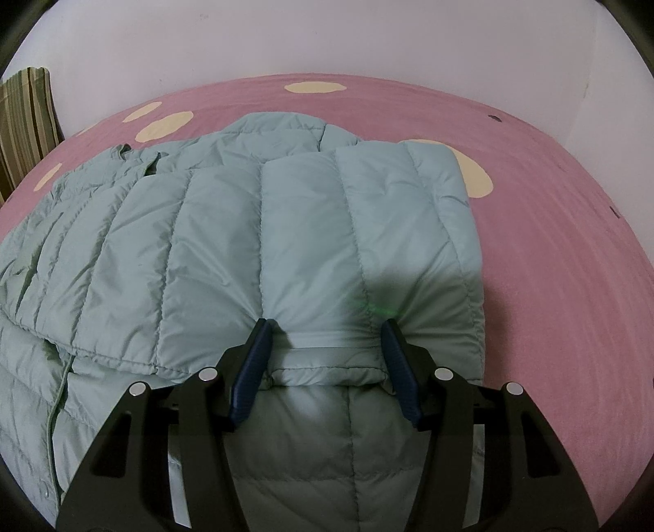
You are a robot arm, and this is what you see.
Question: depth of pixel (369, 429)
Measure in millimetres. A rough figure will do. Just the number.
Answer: 87

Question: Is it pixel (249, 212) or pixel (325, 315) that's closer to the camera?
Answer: pixel (325, 315)

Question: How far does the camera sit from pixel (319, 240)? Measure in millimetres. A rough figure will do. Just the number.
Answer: 127

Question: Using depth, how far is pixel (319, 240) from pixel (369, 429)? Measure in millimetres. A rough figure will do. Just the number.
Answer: 90

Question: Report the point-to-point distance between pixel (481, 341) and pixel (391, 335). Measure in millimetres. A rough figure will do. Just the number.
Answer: 50

